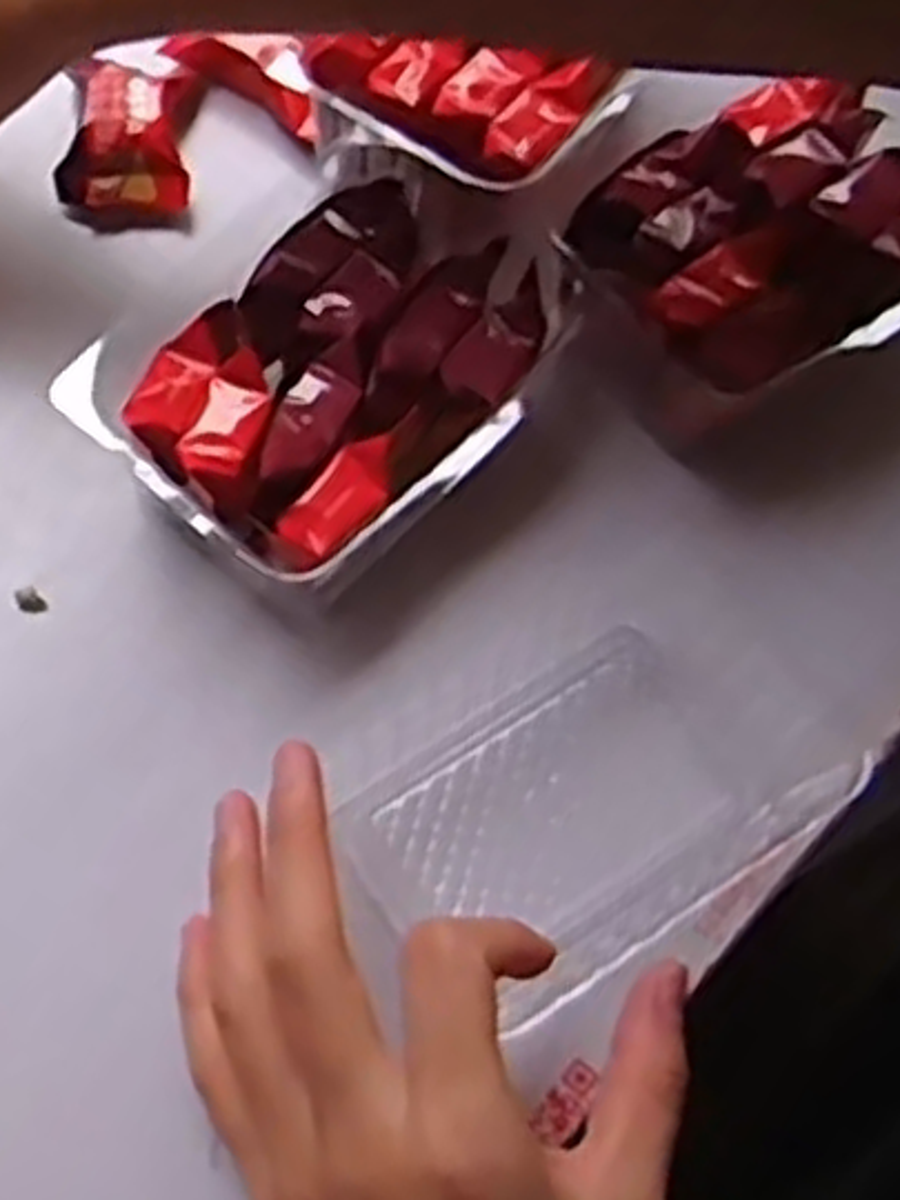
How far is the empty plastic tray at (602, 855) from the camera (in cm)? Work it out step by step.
Opposite edges: (348, 906), (869, 760)
Real size ≈ 13.3 cm
Size in the image = √((869 - 348)² + (906 - 760)²) = 541 px
Focal length ≈ 1400 px
Depth = focal length · real size / size in the image = 1400 · 13.3 / 541 = 34.4 cm
